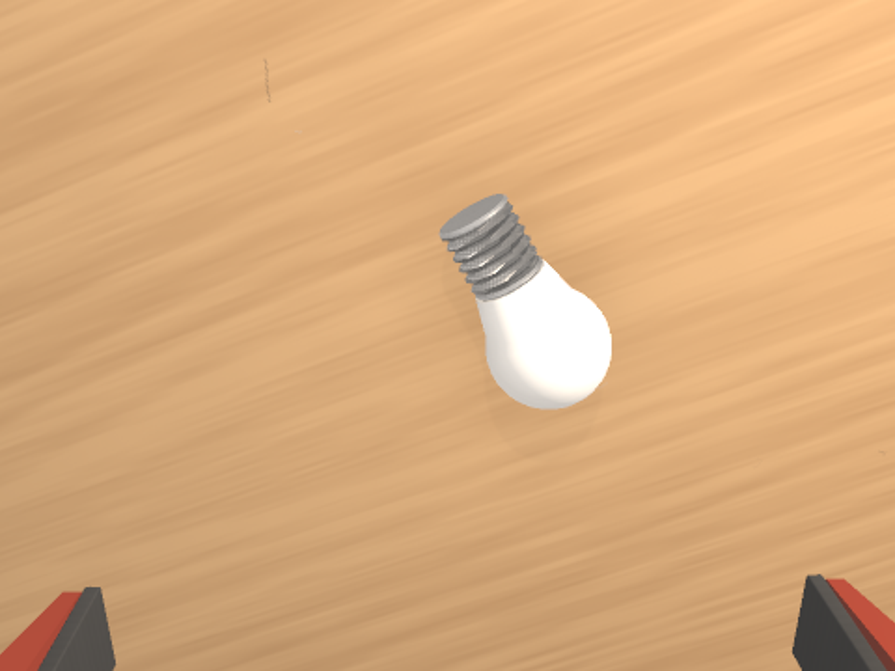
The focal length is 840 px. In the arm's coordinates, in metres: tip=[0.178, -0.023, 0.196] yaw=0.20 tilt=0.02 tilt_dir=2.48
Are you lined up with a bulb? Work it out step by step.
Bulb: pixel (528, 310)
Going straight down, the gripper lands at: (443, 231)
Gap right in the picture ≈ 0.026 m
Gap up in the picture ≈ -0.017 m
Picture right, in the arm's axes = (cos(yaw), sin(yaw)) = (cos(0.20), sin(0.20)) = (0.980, 0.199)
Picture up, in the arm's axes = (-sin(yaw), cos(yaw)) = (-0.199, 0.980)
Move = gap right * picture right + gap up * picture up = 0.026 * (0.980, 0.199) + (-0.017) * (-0.199, 0.980) = (0.029, -0.011) m
New position = tip + move = (0.178, -0.023) + (0.029, -0.011) = (0.207, -0.034) m
Distance to move = sqrt(0.029^2 + (-0.011)^2) = 0.031 m
Lined up (within 0.02 m)? 0.031 >= 0.02, so no
